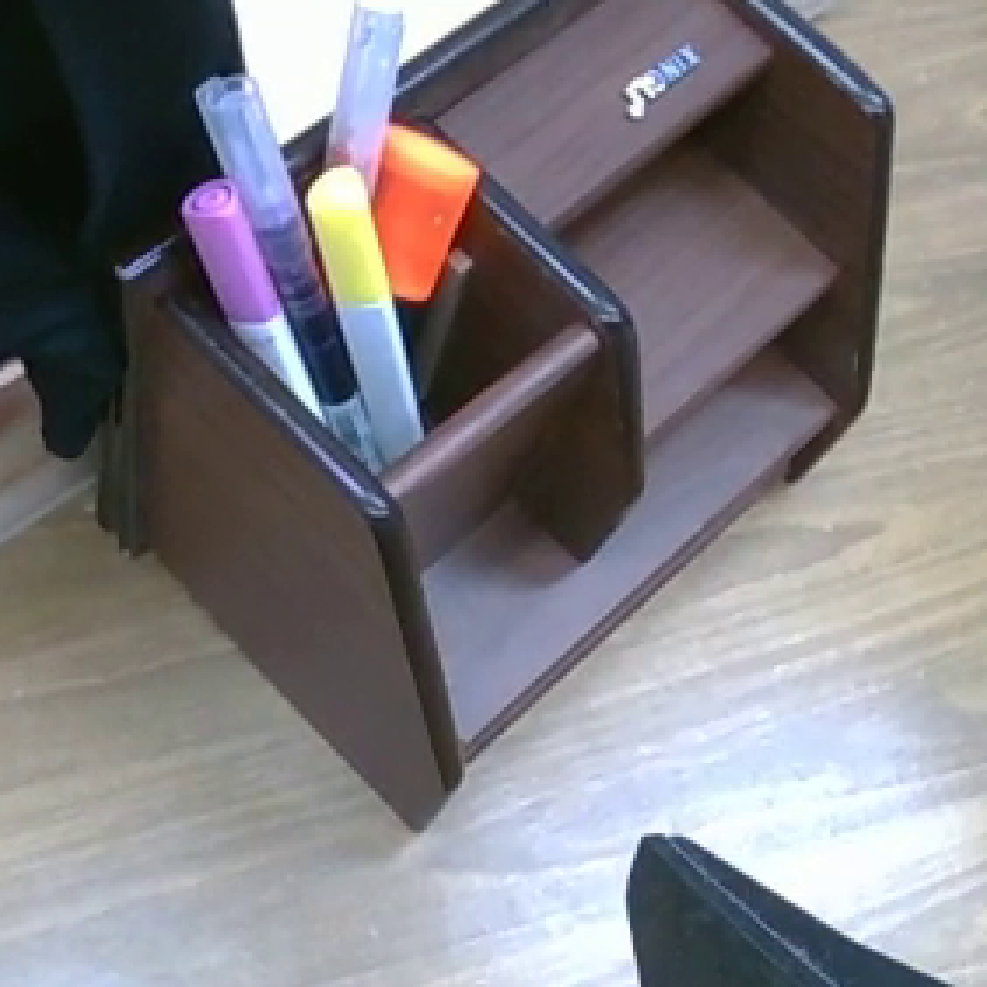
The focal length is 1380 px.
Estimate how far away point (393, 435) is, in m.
0.342
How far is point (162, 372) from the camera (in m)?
0.318
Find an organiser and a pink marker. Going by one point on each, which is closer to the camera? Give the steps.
Organiser: at (663, 348), depth ≈ 36.8 cm
Pink marker: at (218, 225), depth ≈ 28.0 cm
Depths: 28.0 < 36.8
Closer: pink marker
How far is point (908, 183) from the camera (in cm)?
50.8
